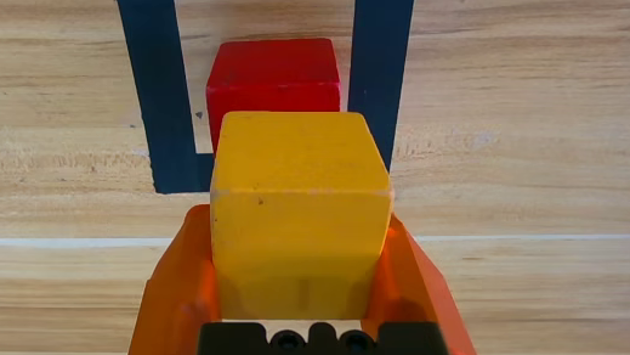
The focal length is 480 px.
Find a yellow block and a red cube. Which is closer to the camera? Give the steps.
Yellow block: at (301, 191), depth ≈ 10.1 cm
Red cube: at (259, 75), depth ≈ 14.4 cm
Compare the depths: 10.1 < 14.4
Closer: yellow block
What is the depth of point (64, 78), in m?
0.182
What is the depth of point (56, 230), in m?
0.228
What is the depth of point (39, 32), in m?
0.171
